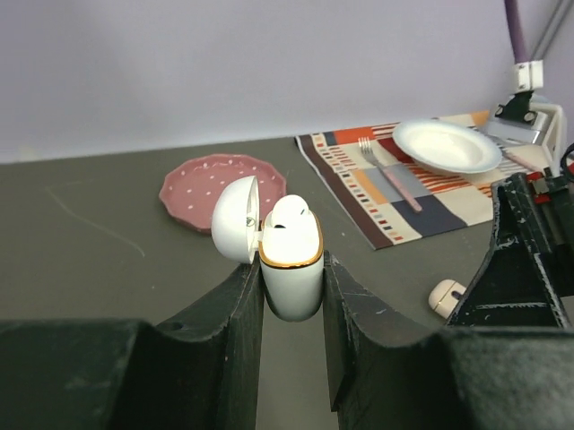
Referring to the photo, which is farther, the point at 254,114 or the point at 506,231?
the point at 254,114

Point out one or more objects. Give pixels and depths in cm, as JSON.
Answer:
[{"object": "white charging case", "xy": [291, 260], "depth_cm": 11.5}]

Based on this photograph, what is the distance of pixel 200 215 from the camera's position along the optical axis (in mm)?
522

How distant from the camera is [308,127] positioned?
776 millimetres

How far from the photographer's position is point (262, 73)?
66.8 cm

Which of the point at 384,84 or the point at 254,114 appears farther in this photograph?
the point at 384,84

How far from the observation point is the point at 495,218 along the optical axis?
0.707 ft

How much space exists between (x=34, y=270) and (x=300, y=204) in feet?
1.469

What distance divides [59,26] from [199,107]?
0.241 m

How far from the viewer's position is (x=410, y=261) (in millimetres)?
495

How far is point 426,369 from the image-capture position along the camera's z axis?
0.120 feet

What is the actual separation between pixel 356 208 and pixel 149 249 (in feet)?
1.053

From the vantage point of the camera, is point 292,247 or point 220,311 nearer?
point 220,311

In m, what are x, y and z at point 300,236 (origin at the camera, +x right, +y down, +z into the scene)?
(0.003, 0.008, 0.123)

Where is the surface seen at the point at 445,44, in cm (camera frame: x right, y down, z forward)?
(33.3, -37.2, 75.2)

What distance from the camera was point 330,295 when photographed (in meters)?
0.105

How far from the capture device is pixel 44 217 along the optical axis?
509 mm

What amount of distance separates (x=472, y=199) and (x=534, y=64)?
16.84 inches
